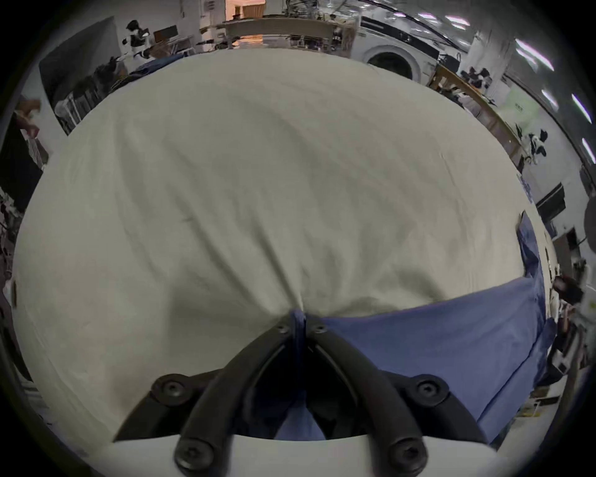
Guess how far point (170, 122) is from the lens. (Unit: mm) 137mm
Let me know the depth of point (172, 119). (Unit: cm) 13.9cm
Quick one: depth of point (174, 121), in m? 0.137m
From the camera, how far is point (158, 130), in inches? 5.1in
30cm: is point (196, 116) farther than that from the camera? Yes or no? no
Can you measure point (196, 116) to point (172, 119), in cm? 3.3cm
